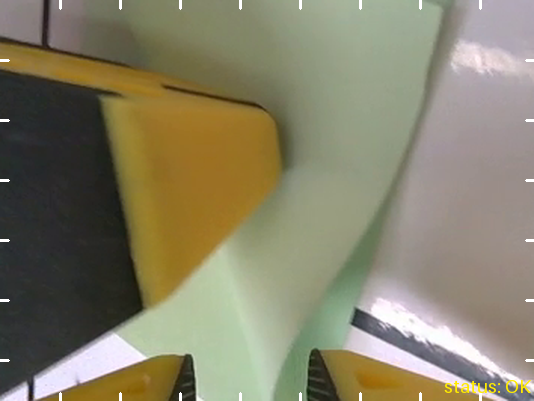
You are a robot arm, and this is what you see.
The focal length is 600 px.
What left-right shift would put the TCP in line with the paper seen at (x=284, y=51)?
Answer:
Right by 0.7 cm
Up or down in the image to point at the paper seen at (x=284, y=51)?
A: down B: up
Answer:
B
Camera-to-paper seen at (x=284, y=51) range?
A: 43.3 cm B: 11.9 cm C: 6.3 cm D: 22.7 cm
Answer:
B
